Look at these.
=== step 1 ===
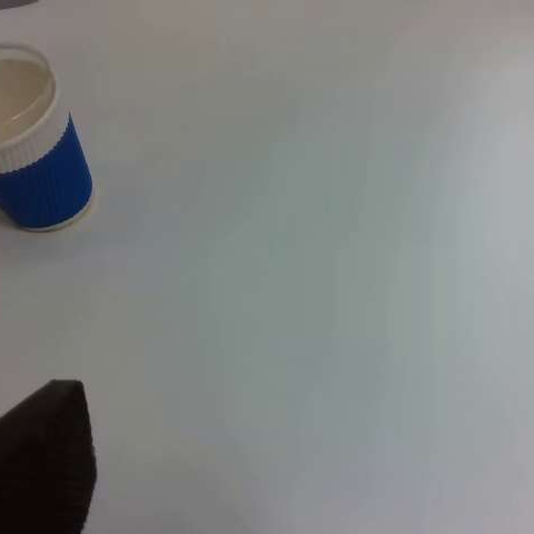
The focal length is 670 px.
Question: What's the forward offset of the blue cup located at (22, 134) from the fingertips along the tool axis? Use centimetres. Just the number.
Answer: 27.4

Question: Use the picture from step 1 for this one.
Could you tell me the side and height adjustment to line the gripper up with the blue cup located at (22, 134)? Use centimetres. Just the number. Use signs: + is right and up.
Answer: [-16.7, 0.2]

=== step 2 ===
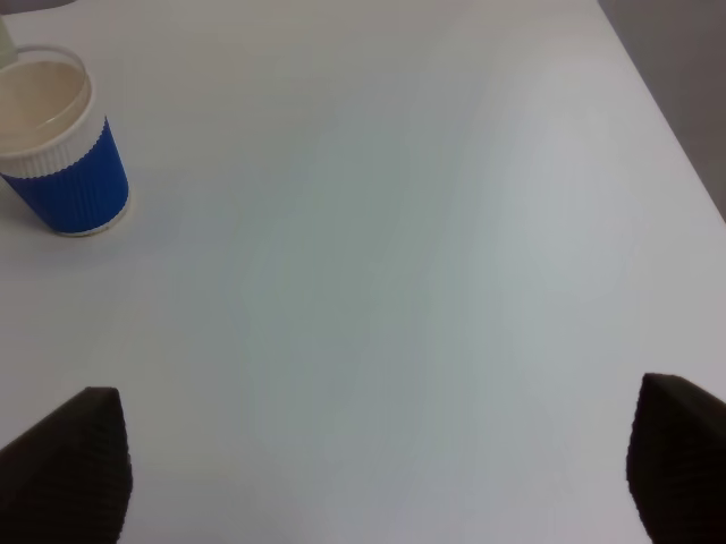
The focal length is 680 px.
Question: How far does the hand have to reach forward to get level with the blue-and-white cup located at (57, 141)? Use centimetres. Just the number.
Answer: 27.5

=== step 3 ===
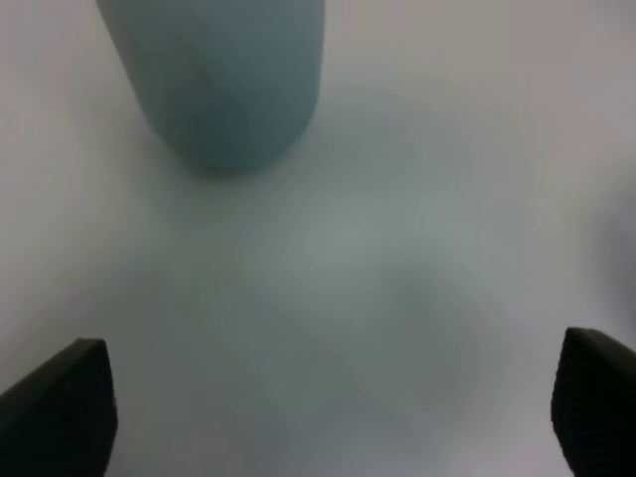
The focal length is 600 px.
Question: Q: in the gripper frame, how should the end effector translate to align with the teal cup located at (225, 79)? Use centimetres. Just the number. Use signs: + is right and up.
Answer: [-3.1, 5.1]

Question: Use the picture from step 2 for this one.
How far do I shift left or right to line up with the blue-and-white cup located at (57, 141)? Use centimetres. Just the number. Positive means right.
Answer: -16.8

